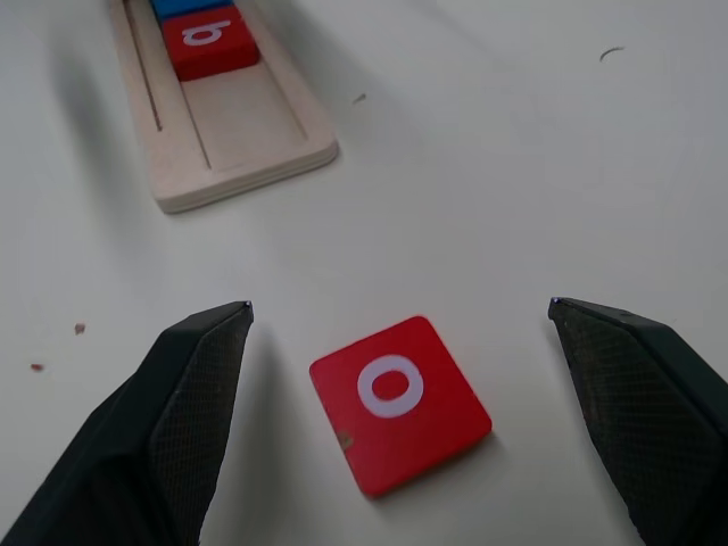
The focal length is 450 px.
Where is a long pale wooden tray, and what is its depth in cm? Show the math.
Location: (229, 133)
Endpoints: (132, 109), (293, 68)
Apparent size = sqrt((293 - 132)^2 + (109 - 68)^2) = 166 px
True size ≈ 6.2 cm
Distance = focal length * true size / apparent size = 450 * 6.2 / 166 = 16.8 cm
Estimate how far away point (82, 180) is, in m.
0.15
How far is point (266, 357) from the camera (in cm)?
11.5
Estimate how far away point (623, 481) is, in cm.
7.6
